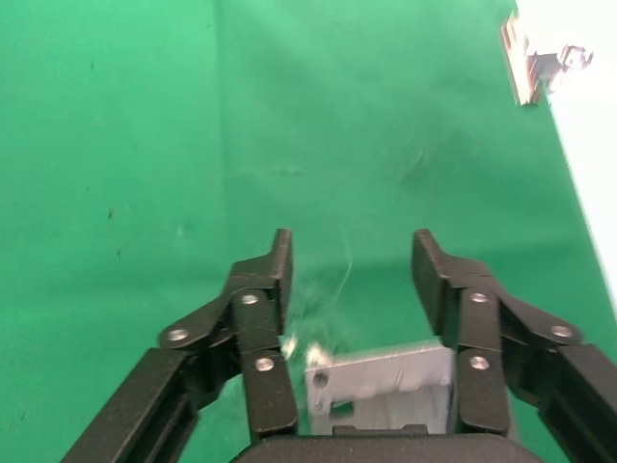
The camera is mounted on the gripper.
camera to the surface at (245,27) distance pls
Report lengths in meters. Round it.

approximately 0.30 metres

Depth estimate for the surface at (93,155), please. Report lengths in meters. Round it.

approximately 0.28 metres

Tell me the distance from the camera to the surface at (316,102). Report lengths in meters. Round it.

approximately 0.29 metres

